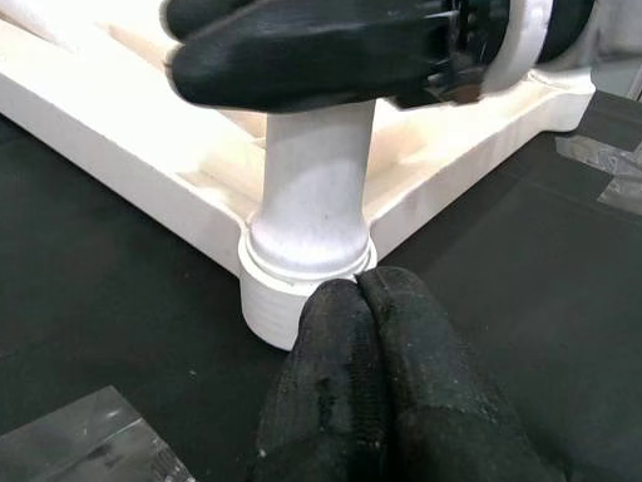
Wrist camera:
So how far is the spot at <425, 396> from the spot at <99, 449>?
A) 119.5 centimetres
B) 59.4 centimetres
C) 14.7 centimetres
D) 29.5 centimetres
C)
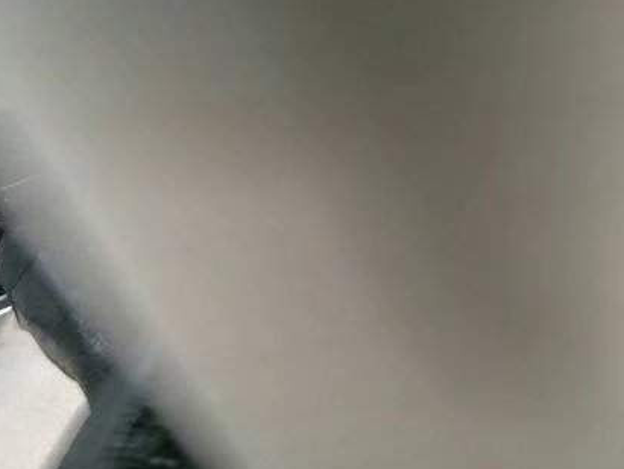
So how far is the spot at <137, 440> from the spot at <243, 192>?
3.0 centimetres
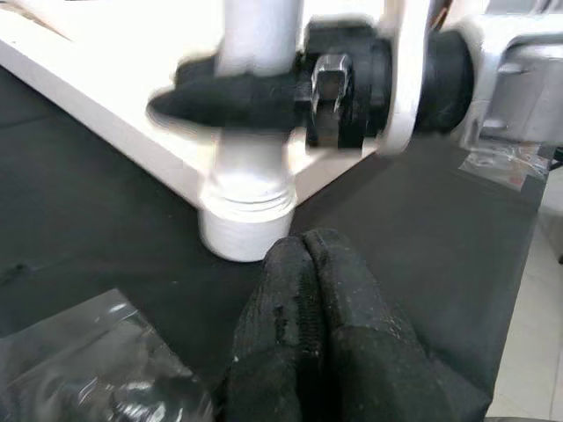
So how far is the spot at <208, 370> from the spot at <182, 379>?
1.2 centimetres
